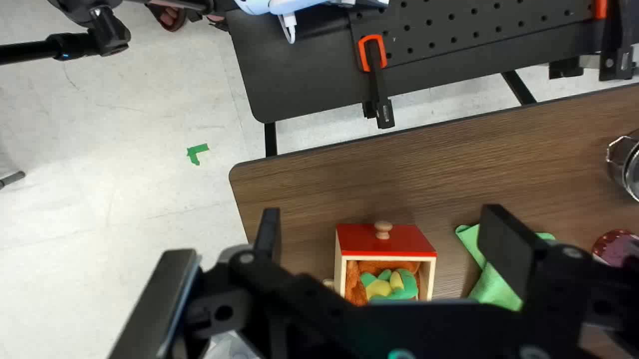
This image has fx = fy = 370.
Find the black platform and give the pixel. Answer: (x=304, y=75)
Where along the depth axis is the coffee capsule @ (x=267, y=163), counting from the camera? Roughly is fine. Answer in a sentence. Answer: This image doesn't seem to have a coffee capsule in it.
